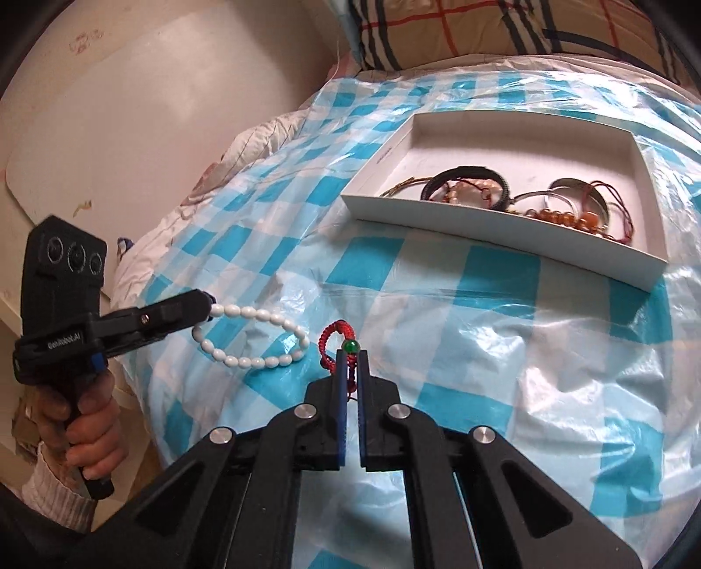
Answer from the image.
(1) From the camera's viewpoint, is the spot at (x=164, y=350) closer in than the spot at (x=502, y=86)?
Solution: Yes.
(2) How far from the camera would you say the spot at (x=167, y=154) is?
Solution: 22.9 inches.
(3) Tell which is farther away: the spot at (x=223, y=151) or the spot at (x=277, y=233).
Solution: The spot at (x=223, y=151).
(4) How far does the camera sit from the spot at (x=266, y=272)?
Solution: 11.5 inches.
(5) Tell me the distance between the spot at (x=223, y=151) and the spot at (x=233, y=237).
Solution: 23.6 inches.
(6) does the spot at (x=233, y=237) sit further than 19 inches away from the lens
Solution: No.
(7) How much distance lies between the spot at (x=167, y=154) and the spot at (x=266, y=272), point to point?
Solution: 26.1 inches.
